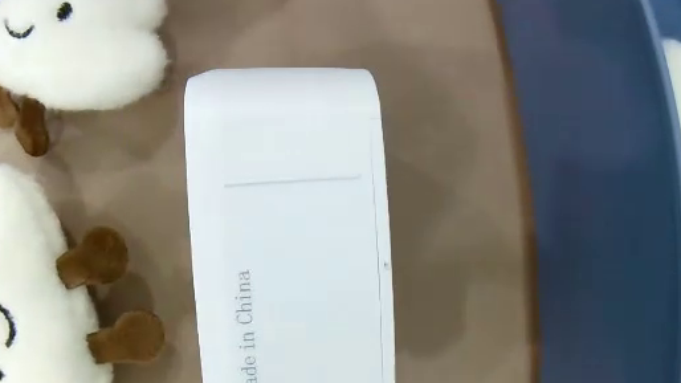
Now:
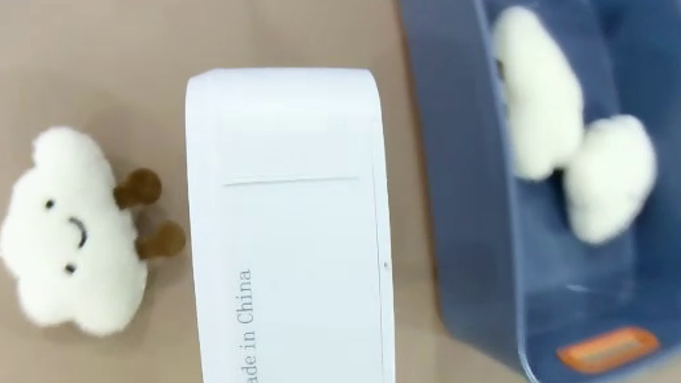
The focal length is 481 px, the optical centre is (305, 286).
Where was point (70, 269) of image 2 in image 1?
[1, 371]
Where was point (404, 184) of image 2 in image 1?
[503, 258]
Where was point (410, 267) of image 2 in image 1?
[499, 377]
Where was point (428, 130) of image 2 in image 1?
[544, 181]
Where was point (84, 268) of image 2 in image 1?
[16, 373]
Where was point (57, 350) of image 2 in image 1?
out of view
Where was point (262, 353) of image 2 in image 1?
moved
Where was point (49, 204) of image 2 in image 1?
out of view
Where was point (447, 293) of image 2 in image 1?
out of view
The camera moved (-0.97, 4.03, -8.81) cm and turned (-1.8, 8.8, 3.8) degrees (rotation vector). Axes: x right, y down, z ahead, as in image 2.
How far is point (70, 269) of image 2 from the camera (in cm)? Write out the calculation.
Match in image 1: (1, 371)
Lens distortion: too large to triangulate
Estimated depth ≈ 21.1 cm
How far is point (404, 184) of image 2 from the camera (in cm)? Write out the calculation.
Match in image 1: (503, 258)
Lens distortion: too large to triangulate
Estimated depth ≈ 28.6 cm
